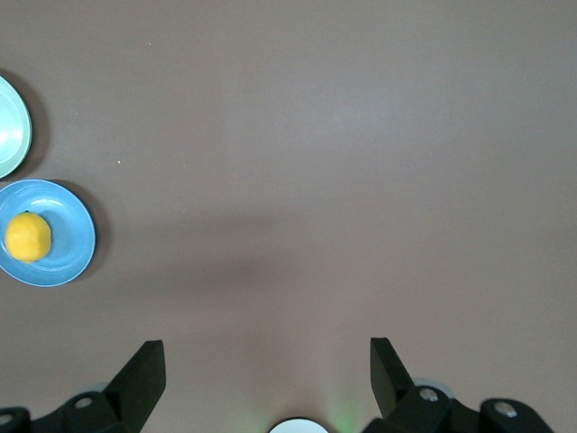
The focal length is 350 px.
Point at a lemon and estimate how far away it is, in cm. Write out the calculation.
Position in the image: (29, 237)
Edges: (28, 212), (28, 262)
Apparent span = 262 − 212 = 50 px
Real span ≈ 8.8 cm
Distance from the camera = focal length × real span / apparent span = 350 × 8.8 / 50 = 61.6 cm
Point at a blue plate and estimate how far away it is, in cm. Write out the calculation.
Position in the image: (77, 240)
Edges: (47, 180), (47, 286)
Apparent span = 286 − 180 = 106 px
Real span ≈ 19.7 cm
Distance from the camera = focal length × real span / apparent span = 350 × 19.7 / 106 = 65.0 cm
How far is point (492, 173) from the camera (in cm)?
62.5
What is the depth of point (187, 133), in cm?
61.5
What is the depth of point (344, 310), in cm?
67.4
